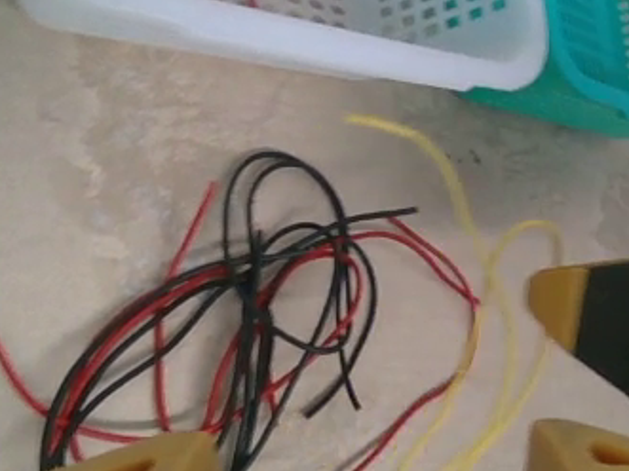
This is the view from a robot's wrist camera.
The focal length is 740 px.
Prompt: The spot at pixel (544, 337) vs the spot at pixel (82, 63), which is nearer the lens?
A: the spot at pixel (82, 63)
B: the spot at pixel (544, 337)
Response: A

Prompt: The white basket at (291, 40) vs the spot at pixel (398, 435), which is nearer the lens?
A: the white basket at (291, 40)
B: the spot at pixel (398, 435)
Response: A

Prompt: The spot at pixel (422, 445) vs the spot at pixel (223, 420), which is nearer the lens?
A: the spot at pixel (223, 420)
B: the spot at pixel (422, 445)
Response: A

